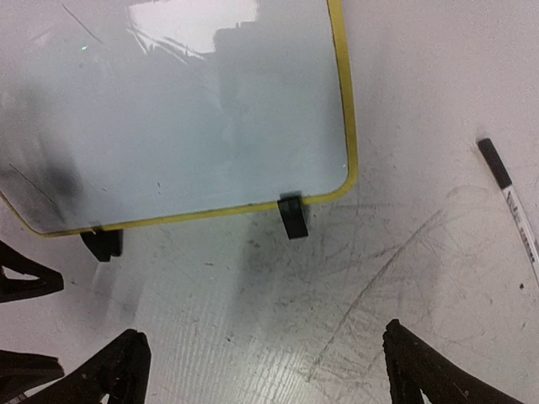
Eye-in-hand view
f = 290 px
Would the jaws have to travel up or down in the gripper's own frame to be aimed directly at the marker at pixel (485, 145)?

Go up.

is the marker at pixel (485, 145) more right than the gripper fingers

yes

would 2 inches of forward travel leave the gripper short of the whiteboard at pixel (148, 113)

yes

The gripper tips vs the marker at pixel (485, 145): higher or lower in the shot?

In the shot, the gripper tips appear lower than the marker at pixel (485, 145).

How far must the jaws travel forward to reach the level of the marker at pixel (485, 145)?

Close to 0.122 meters.

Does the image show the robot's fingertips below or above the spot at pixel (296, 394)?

The robot's fingertips appear above the spot at pixel (296, 394) in the image.

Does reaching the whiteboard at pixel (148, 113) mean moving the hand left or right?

The answer is left.

